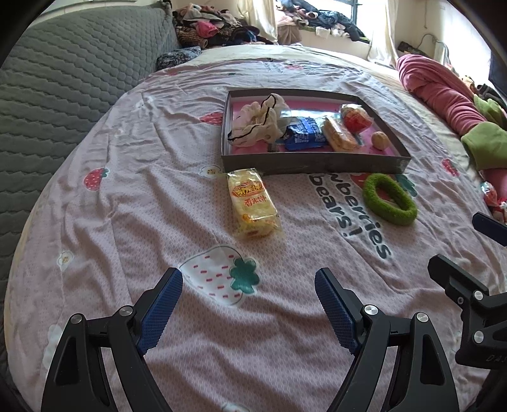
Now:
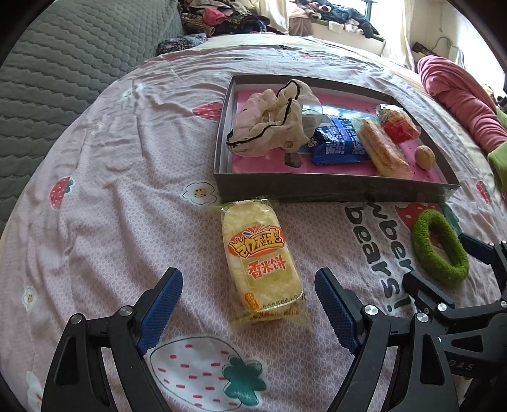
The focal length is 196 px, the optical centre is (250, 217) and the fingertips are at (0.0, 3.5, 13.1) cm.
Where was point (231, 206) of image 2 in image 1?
[233, 172]
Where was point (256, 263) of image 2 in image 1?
[248, 199]
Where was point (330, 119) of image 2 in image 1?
[299, 119]
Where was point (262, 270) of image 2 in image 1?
[252, 202]
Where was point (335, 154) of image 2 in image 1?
[302, 142]
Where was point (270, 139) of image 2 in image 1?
[256, 134]
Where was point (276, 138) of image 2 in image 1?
[260, 134]
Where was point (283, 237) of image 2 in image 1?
[264, 187]
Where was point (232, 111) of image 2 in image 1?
[230, 118]
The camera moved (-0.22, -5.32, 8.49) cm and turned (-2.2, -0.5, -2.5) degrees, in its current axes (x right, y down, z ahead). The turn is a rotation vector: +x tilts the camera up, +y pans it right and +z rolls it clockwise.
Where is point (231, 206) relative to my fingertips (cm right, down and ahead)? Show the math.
Same point in image 1: (233, 172)
Lens distortion: small
Without the rotation = (233, 172) rotated by (2.2, 0.5, 2.5) degrees = (237, 163)
Disparity in y = 163 - 206 = -43 px
Pixels from centre = 163 - 217 = -54 px
Depth = (focal length * move down - pixels from centre * move ahead) / disparity = (196 * (-5.32) - (-54) * 8.49) / (-43) = (-1042.72 - (-458.46)) / (-43) = -584.26 / (-43) = 13.6 cm
Right of the camera = (x - centre x) * depth / focal length = (231 - 250) * 13.6 / 196 = -1.3 cm
Down from the camera = (y - centre y) * depth / focal length = (206 - 217) * 13.6 / 196 = -0.8 cm
Offset = (right, down, depth) - fingertips = (-1.3, -0.8, 13.6) - (0.0, 3.5, 13.1) = (-1.3, -4.3, 0.5) cm
Would the fingertips close on that exact spot? no
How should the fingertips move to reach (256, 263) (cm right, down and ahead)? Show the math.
Same point in image 1: (248, 199)
Lens distortion: small
Without the rotation = (248, 199) rotated by (2.2, 0.5, 2.5) degrees = (251, 191)
Disparity in y = 191 - 263 = -72 px
Pixels from centre = 191 - 217 = -26 px
Depth = (focal length * move down - pixels from centre * move ahead) / disparity = (196 * (-5.32) - (-26) * 8.49) / (-72) = (-1042.72 - (-220.74)) / (-72) = -821.98 / (-72) = 11.4 cm
Right of the camera = (x - centre x) * depth / focal length = (256 - 250) * 11.4 / 196 = 0.3 cm
Down from the camera = (y - centre y) * depth / focal length = (263 - 217) * 11.4 / 196 = 2.7 cm
Offset = (right, down, depth) - fingertips = (0.3, 2.7, 11.4) - (0.0, 3.5, 13.1) = (0.3, -0.8, -1.7) cm
Would the fingertips close on that exact spot? maybe
